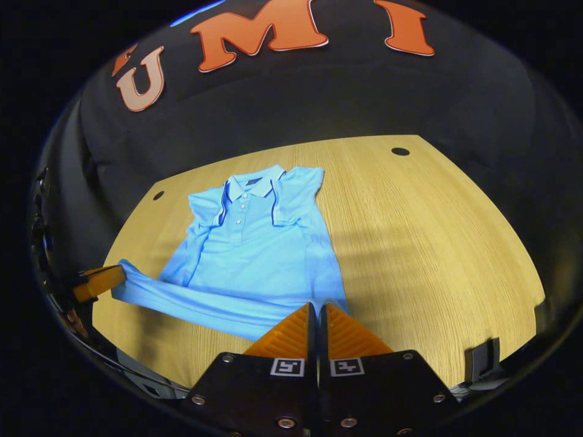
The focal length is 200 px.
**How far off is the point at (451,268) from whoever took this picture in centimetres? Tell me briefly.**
It's 19.9 cm away.

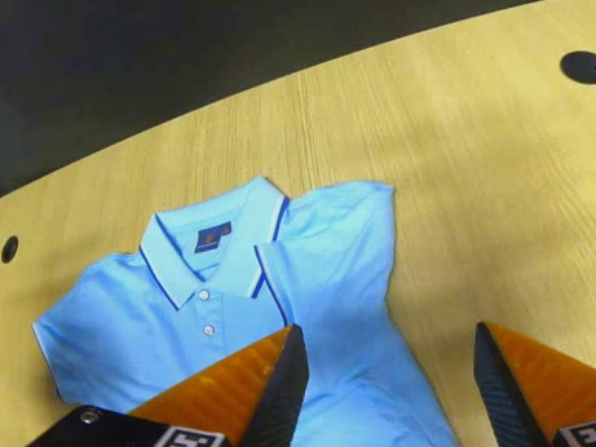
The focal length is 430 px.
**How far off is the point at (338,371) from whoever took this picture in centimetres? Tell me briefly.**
It's 27.9 cm away.

